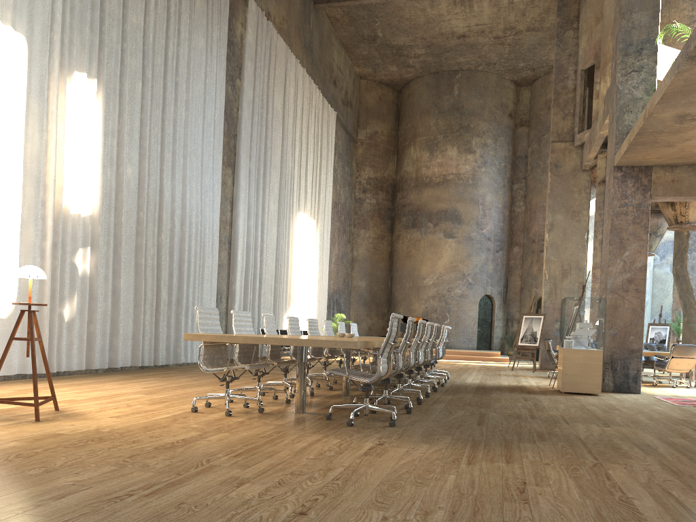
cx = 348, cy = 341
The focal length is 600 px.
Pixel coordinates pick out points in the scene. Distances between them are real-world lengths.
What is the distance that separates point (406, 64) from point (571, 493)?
23.7 meters

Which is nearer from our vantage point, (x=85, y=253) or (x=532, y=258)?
(x=85, y=253)

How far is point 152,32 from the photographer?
1026cm

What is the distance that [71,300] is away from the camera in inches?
343

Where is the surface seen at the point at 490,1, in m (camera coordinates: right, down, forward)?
(4.54, -10.85, 19.05)

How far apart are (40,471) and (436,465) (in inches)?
91.4

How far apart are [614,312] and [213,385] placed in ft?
22.2

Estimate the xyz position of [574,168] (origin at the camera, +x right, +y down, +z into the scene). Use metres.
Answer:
(6.41, -4.89, 16.88)

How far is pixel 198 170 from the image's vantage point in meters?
12.1

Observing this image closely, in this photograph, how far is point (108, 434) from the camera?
174 inches

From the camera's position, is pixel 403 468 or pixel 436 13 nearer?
pixel 403 468

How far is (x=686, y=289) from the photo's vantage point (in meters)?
16.1

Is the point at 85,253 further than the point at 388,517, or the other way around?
the point at 85,253

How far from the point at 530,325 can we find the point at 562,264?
254cm

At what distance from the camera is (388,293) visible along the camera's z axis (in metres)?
26.5

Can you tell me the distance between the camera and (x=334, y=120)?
21315 mm

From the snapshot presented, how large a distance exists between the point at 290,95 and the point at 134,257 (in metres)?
8.88

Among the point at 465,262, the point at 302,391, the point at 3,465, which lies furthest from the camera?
the point at 465,262

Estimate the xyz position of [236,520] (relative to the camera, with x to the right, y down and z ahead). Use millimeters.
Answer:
(-478, 771, 2571)

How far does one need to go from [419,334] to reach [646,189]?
5662mm

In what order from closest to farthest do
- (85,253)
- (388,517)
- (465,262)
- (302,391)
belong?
(388,517) < (302,391) < (85,253) < (465,262)

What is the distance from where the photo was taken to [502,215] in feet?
81.2

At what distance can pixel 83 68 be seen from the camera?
28.6 feet
